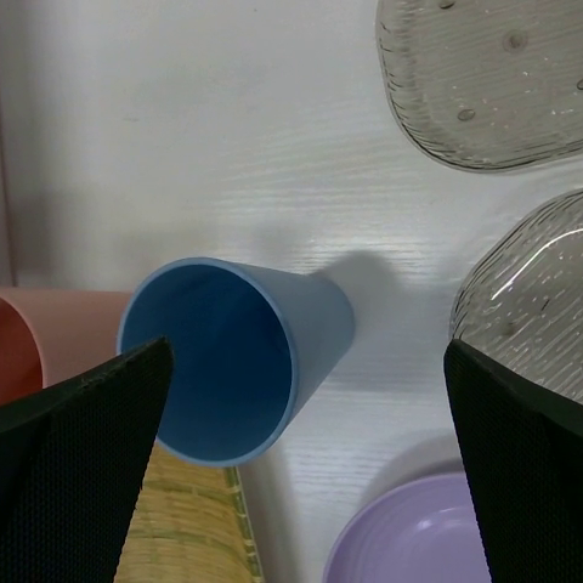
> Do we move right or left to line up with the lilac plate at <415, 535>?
right
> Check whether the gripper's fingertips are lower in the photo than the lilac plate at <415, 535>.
no
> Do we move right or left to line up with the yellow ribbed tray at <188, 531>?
left
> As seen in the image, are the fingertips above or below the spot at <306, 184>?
below
